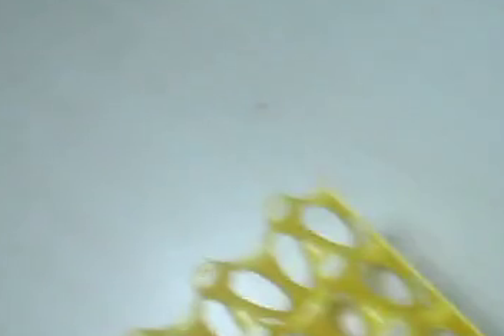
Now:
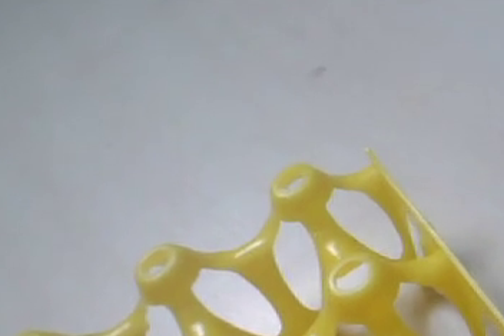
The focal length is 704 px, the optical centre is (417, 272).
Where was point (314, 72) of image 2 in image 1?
[262, 109]
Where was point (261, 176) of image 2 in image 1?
[241, 195]
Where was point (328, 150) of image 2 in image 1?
[286, 171]
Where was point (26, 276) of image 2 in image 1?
[78, 292]
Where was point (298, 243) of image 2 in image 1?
[280, 241]
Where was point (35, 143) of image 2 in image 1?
[46, 187]
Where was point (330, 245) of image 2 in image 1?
[309, 245]
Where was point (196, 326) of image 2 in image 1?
[235, 308]
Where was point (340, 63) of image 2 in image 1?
[280, 101]
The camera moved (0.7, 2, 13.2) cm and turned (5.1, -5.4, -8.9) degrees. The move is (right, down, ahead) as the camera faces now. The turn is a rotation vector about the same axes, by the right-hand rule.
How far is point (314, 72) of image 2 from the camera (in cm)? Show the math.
Same point in image 1: (262, 109)
Lens distortion: small
Corrected for the turn = (262, 109) rotated by (-5.1, 5.4, 8.9) degrees = (353, 159)
Parallax in y = 159 - 72 = 87 px
Pixels from centre = 159 - 272 = -113 px
Depth = (focal length * move down - pixels from centre * move ahead) / parallax = (704 * 2 - (-113) * 13.2) / 87 = (1408 - (-1491.6)) / 87 = 2899.6 / 87 = 33.3 cm
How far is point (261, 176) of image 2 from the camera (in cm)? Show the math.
Same point in image 1: (241, 195)
Lens distortion: small
Corrected for the turn = (241, 195) rotated by (-5.1, 5.4, 8.9) degrees = (320, 238)
Parallax in y = 238 - 176 = 62 px
Pixels from centre = 238 - 272 = -34 px
Depth = (focal length * move down - pixels from centre * move ahead) / parallax = (704 * 2 - (-34) * 13.2) / 62 = (1408 - (-448.8)) / 62 = 1856.8 / 62 = 29.9 cm
